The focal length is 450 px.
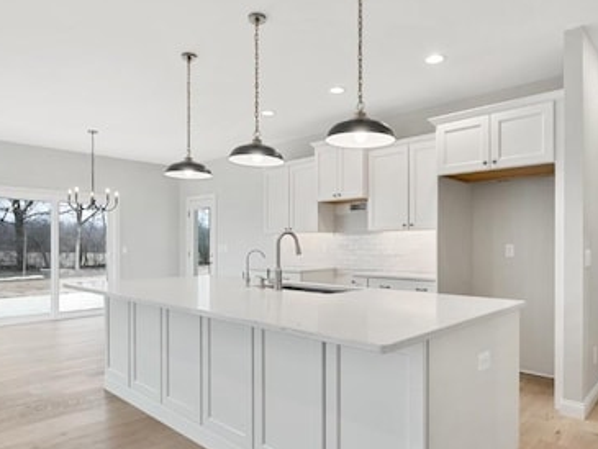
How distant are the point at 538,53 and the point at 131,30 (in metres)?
2.96

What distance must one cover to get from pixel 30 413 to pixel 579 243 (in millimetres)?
3989

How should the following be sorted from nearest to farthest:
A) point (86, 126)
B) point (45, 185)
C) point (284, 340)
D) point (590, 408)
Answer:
point (284, 340), point (590, 408), point (86, 126), point (45, 185)

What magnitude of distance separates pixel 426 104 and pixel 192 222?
4977mm

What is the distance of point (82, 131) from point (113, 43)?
3010mm

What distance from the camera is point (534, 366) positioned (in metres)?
4.00

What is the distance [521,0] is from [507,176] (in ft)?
5.58

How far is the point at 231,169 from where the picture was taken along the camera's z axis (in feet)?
24.3

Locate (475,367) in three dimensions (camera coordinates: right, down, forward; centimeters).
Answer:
(79, 64, 195)

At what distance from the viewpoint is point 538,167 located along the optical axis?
140 inches

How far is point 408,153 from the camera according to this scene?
14.7 ft

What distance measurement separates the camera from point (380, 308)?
218 centimetres

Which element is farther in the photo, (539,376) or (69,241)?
(69,241)

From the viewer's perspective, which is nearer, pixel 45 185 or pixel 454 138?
pixel 454 138

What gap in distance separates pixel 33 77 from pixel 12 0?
1.42 metres

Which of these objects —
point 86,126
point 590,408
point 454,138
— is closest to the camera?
point 590,408

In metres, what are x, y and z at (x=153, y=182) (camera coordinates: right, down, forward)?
(-2.58, -0.72, 8.24)

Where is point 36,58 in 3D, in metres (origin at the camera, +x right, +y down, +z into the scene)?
(-2.04, -1.29, 3.71)

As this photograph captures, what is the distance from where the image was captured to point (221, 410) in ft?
8.32

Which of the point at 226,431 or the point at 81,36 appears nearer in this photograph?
the point at 226,431

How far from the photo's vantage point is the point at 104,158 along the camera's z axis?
302 inches

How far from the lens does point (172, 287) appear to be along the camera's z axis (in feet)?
10.6

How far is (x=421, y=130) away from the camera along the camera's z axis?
4.91 metres
